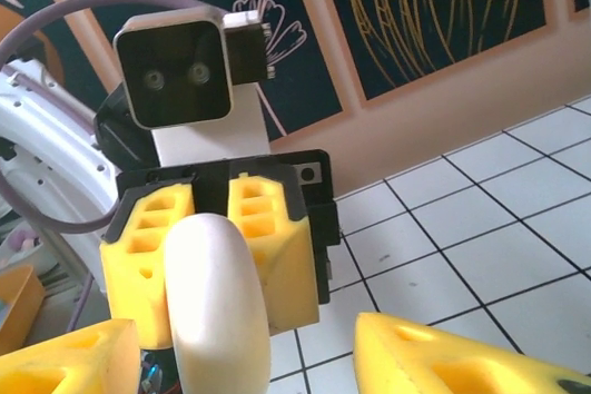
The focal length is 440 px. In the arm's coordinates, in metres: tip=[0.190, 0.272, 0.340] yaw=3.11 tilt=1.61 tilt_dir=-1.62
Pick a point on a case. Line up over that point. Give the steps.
Case: at (213, 316)
Spot straight below the gripper: (250, 349)
Offset right in the picture ≈ -0.005 m
Offset up in the picture ≈ 0.005 m
Picture right, in the arm's axes = (cos(yaw), sin(yaw)) = (cos(3.11), sin(3.11)) = (-1.000, 0.032)
Picture up, in the arm's axes = (-sin(yaw), cos(yaw)) = (-0.032, -1.000)
Move = offset right × picture right + offset up × picture up = -0.005 × (-1.000, 0.032) + 0.005 × (-0.032, -1.000) = (0.005, -0.005) m
Target = tip + move = (0.190, 0.272) + (0.005, -0.005) = (0.195, 0.267) m
Distance to move = √(0.005² + (-0.005)²) = 0.007 m
Lined up to begin with (within 0.02 m)? 0.007 < 0.02, so yes
